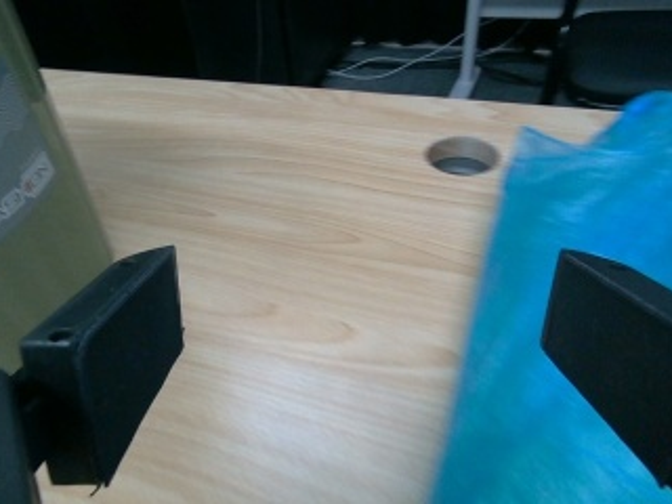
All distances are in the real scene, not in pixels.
Going straight from the point at 148,122 to the point at 9,202 covers 26.0 cm.
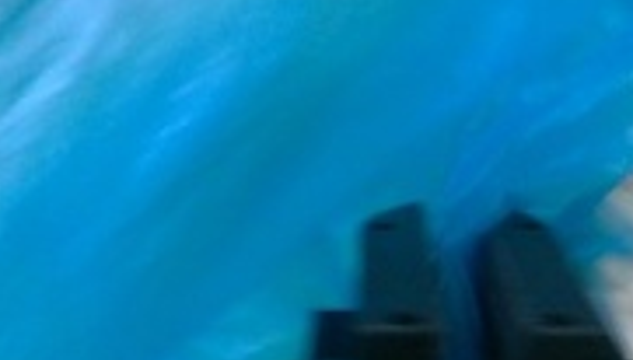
Going straight from the point at 592,351 to the point at 201,106 covers 6.9 cm.
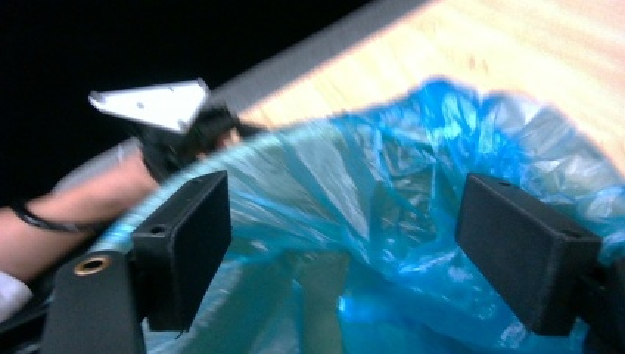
Going straight from the point at 529,42 to the point at 591,314 covers 40.5 cm.
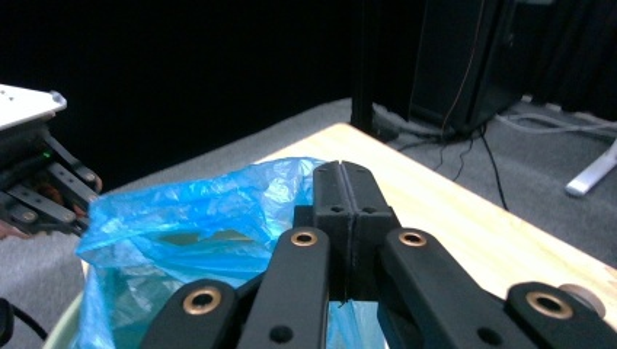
Going straight from the point at 499,227 to the point at 473,274 covers 11.0 cm.
